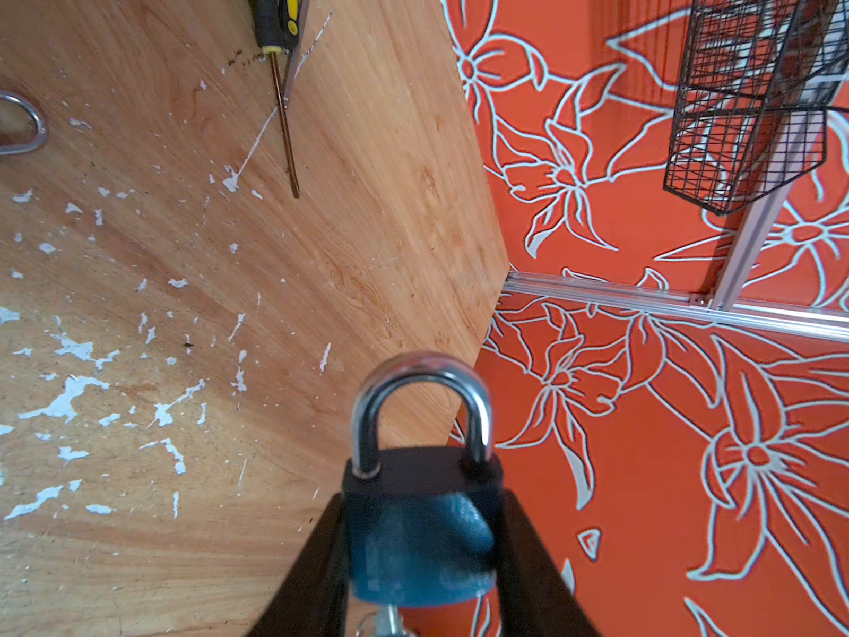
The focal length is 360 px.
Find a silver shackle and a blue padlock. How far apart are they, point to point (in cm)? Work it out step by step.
Silver shackle: pixel (419, 366), depth ≈ 7.4 cm
Blue padlock: pixel (423, 496), depth ≈ 7.7 cm
Difference in the image plane ≈ 2.7 cm
Depth difference = 7.7 - 7.4 = 0.3 cm
Distance = √(difference in the image plane² + depth difference²) = √(2.7² + 0.3²) = 2.7 cm
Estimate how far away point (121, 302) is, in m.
0.216
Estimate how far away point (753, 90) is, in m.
0.396
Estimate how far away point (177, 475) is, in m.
0.259
